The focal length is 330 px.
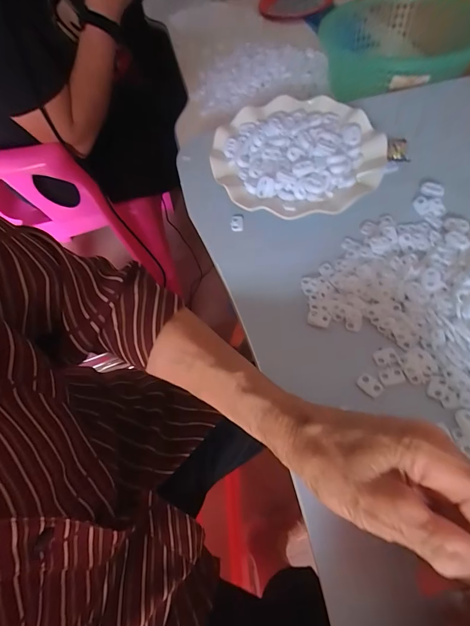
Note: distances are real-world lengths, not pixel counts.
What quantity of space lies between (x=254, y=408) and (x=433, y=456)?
0.099 metres

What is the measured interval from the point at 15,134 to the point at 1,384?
731 millimetres

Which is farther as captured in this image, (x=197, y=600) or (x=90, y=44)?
(x=90, y=44)

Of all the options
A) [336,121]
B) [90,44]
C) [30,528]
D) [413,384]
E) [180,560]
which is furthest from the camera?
[90,44]

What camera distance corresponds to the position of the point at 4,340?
0.212m

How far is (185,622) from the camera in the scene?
32.1 centimetres

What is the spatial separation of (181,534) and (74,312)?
251 mm

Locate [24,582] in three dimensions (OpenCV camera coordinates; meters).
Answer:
(-0.128, 0.164, 0.201)

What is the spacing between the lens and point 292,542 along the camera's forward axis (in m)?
0.740

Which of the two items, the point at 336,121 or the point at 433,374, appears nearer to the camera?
the point at 433,374

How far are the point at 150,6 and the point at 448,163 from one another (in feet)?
3.199

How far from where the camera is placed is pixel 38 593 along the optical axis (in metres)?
0.214

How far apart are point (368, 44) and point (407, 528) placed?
697 mm

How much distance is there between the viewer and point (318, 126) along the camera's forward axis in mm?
358

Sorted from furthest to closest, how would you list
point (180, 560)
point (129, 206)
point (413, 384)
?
point (129, 206) > point (180, 560) > point (413, 384)

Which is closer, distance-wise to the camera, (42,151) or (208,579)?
(208,579)

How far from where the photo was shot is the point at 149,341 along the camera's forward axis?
262 millimetres

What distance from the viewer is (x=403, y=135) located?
0.372 metres

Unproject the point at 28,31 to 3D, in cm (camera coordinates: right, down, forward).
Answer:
(-36.0, -49.1, 57.7)

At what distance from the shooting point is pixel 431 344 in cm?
26.1

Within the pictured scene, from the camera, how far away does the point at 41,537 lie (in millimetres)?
209

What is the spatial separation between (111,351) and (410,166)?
1.150ft

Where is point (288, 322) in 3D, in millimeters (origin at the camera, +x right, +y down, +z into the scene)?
(47, 8, 288)
